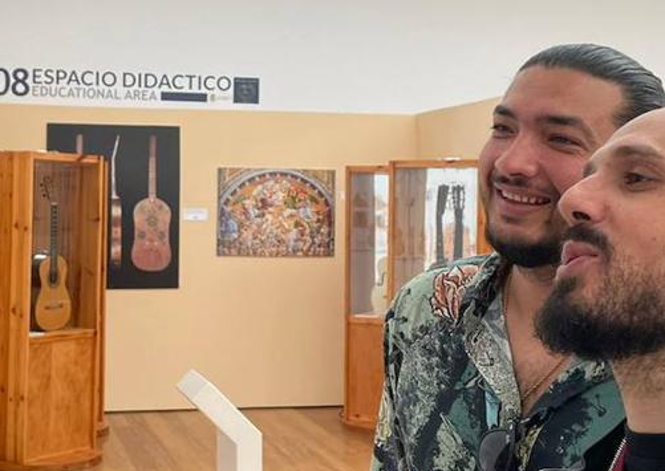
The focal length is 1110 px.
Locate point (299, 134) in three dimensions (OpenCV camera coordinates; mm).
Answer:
(-315, -946, 10383)

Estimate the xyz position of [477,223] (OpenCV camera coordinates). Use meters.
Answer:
(1.13, -0.10, 8.89)

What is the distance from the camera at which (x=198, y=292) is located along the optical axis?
10202 mm

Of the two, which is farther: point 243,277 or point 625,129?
point 243,277

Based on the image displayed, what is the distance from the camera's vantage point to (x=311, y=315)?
34.4 feet

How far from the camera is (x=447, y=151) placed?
9735 mm

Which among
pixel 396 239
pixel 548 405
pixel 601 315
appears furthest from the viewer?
pixel 396 239

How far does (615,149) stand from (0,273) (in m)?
7.01

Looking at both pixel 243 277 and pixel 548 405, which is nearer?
pixel 548 405

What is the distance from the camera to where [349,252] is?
396 inches

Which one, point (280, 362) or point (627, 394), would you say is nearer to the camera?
point (627, 394)

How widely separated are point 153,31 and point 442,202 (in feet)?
10.0

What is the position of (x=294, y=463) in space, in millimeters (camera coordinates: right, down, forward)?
(-294, 1672, 8338)

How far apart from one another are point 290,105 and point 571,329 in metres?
8.97

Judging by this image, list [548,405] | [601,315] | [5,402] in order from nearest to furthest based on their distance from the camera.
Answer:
1. [601,315]
2. [548,405]
3. [5,402]

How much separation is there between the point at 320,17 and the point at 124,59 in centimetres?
190

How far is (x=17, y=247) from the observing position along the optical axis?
780 centimetres

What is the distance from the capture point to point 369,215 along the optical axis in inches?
391

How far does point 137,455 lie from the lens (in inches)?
331

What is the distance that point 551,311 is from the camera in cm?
155

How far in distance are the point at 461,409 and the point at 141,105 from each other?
27.5ft

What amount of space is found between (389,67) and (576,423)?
9031 mm

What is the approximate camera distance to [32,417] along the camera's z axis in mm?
7812
